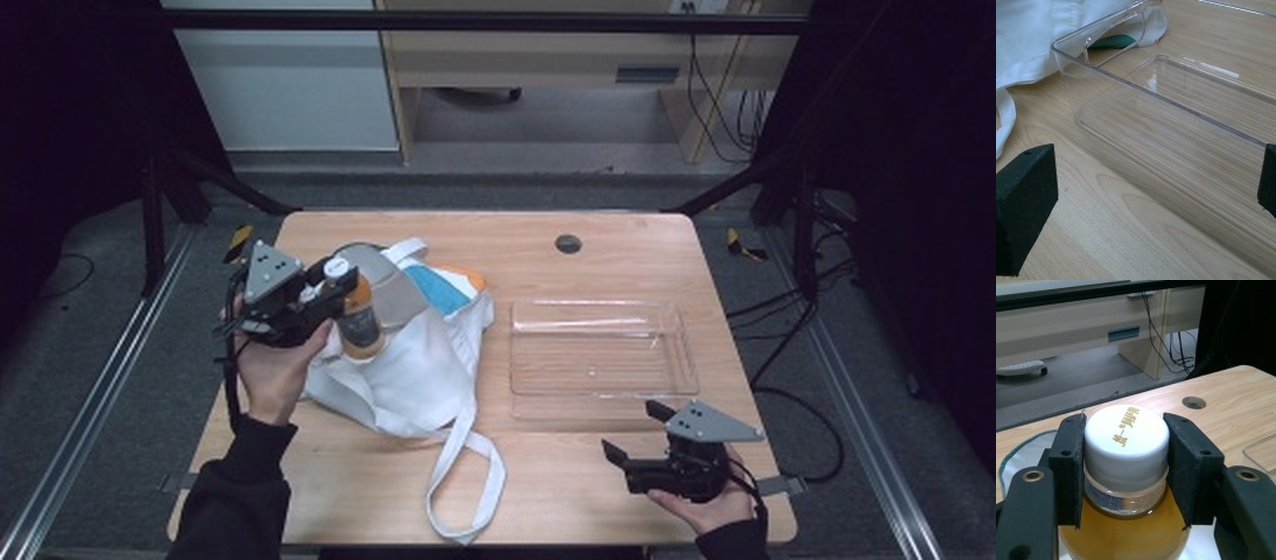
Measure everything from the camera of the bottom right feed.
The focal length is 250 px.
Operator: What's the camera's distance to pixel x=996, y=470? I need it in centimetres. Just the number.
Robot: 37.1
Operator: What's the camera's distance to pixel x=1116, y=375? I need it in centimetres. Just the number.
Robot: 190.1
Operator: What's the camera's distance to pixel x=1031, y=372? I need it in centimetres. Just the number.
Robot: 182.8
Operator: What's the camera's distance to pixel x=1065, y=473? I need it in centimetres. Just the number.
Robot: 6.9
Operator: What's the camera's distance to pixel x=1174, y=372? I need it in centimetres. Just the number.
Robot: 194.5
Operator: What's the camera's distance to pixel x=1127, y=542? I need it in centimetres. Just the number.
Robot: 7.9
